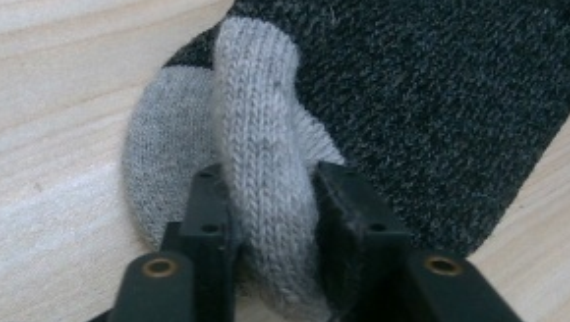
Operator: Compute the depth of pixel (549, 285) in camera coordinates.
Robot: ~15.7 cm
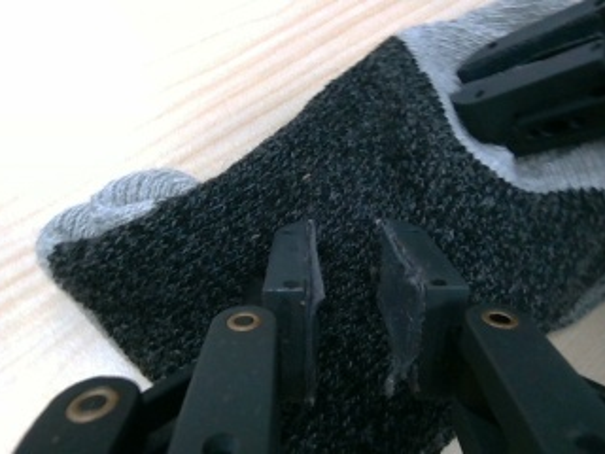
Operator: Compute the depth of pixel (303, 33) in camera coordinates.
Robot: ~20.4 cm
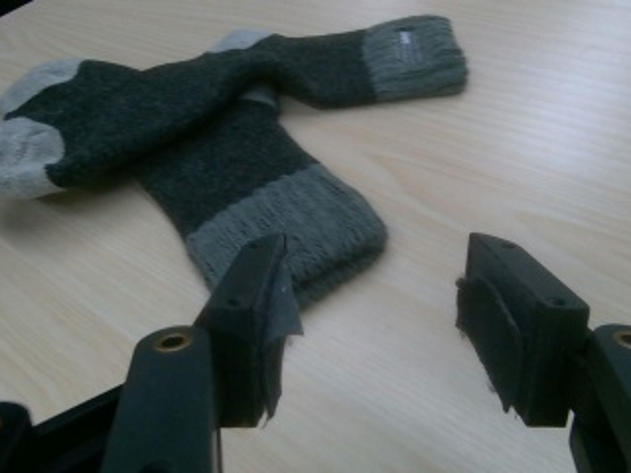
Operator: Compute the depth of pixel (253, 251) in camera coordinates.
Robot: ~9.4 cm
